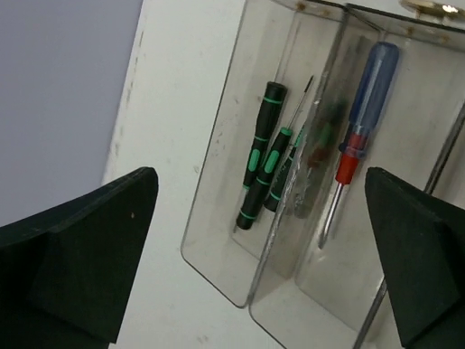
The axial distance from the jaws to the blue-and-red screwdriver at column 362, row 125 is 8.0 centimeters.
The arm's lateral step to align the jaws with the blue-and-red screwdriver at column 362, row 125 is 6.8 centimeters to the right.
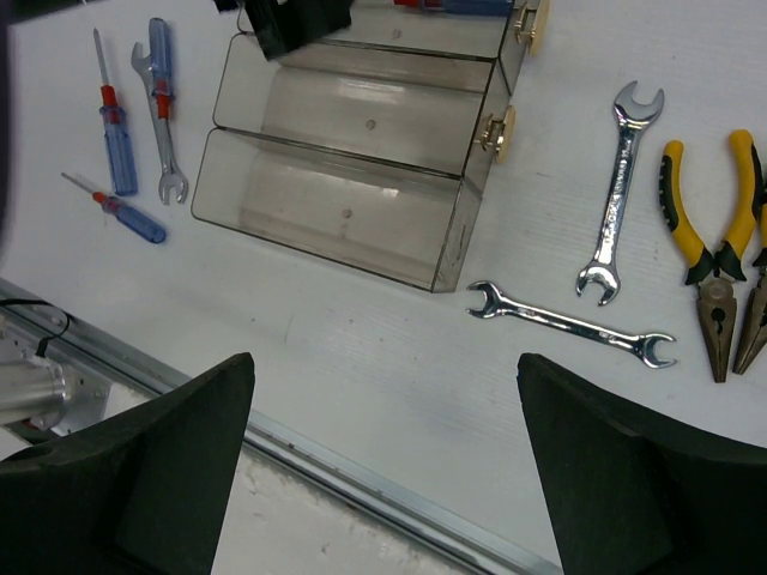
The axial distance from the jaws to the trays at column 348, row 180 is 26.0 centimeters.
The arm's lateral step to align the jaws with the wrench is 22.6 centimeters to the left.
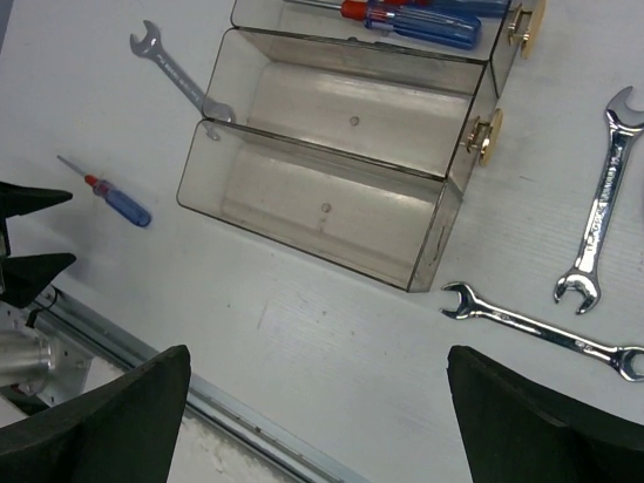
The axial distance from the jaws to the metal rail at column 295, row 450 is 8.2 centimeters.
The arm's lateral step to align the jaws with the metal rail at column 295, row 450 is 2.2 centimeters to the left.
